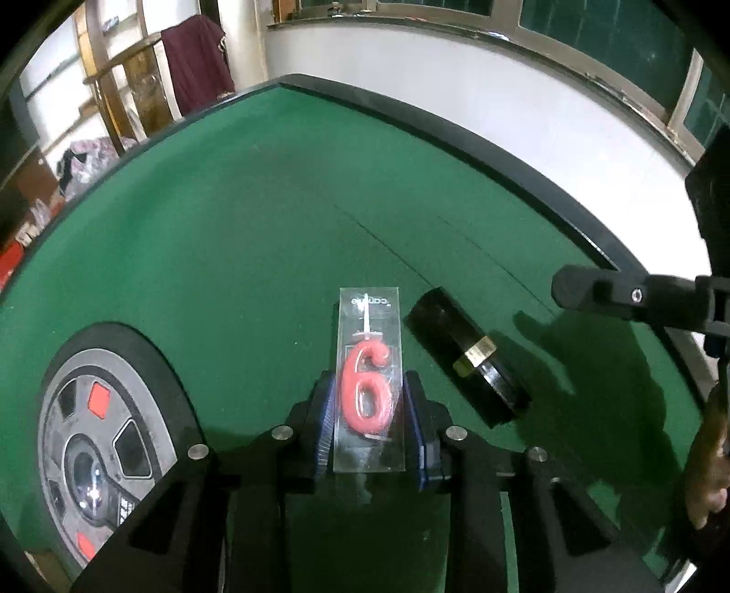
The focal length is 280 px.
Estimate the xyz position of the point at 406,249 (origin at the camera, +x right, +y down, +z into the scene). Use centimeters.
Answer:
(2.7, -4.0, 18.2)

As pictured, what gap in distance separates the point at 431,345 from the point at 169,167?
1.137 ft

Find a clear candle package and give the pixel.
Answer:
[368,319]

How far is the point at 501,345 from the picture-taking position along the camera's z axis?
0.493 ft

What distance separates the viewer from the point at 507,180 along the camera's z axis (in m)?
0.223

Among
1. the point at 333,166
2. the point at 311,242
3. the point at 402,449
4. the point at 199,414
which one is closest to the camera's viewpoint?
the point at 402,449

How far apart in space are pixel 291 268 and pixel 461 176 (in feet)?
0.572

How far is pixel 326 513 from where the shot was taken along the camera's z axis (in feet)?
0.355

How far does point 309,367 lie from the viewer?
0.471ft

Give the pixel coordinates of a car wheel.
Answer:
(101, 434)

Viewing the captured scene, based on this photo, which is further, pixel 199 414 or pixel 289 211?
pixel 289 211

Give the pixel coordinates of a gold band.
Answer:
(466,356)

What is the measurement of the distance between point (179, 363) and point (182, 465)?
10.0 cm

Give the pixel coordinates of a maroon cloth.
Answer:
(196, 59)

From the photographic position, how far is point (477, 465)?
0.065 meters

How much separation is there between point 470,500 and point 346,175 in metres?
0.236

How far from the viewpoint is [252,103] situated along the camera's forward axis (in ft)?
1.059

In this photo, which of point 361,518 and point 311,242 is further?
point 311,242

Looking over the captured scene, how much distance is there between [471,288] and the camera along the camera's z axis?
168 millimetres

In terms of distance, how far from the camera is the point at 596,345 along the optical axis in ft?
0.491

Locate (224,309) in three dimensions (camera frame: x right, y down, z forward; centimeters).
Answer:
(-8.7, 0.0, 15.8)

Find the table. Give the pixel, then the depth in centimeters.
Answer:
[228, 228], 19.1 centimeters
